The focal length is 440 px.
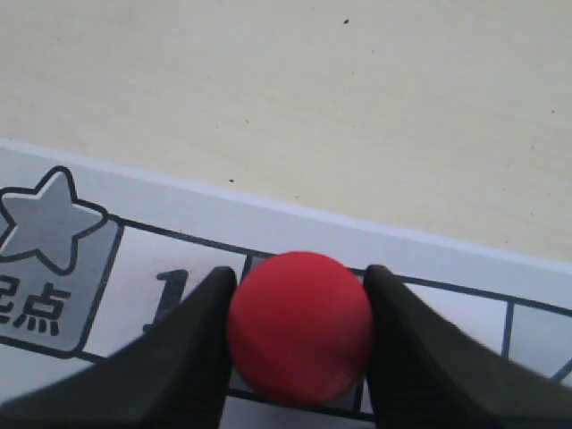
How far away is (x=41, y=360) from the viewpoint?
0.486 ft

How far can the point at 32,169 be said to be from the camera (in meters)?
0.167

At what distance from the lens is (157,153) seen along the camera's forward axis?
0.558 ft

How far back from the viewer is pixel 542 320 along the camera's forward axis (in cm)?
15.3

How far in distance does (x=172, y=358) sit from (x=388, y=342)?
0.046 meters

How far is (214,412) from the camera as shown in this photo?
3.65 inches

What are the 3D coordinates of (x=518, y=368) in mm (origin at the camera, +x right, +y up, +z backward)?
(37, -27, -70)

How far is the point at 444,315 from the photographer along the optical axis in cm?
15.4

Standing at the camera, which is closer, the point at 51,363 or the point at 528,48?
the point at 51,363

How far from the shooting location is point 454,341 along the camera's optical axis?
0.079 meters

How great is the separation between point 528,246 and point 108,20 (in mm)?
189

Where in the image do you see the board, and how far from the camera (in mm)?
[269,224], 163 mm

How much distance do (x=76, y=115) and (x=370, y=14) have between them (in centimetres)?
12.8

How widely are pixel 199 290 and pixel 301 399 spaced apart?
33mm

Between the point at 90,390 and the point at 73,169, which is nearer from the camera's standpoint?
the point at 90,390

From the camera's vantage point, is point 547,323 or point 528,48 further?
point 528,48

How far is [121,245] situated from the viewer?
160mm

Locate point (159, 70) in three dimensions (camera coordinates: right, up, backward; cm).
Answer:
(-5.1, 5.2, -18.1)
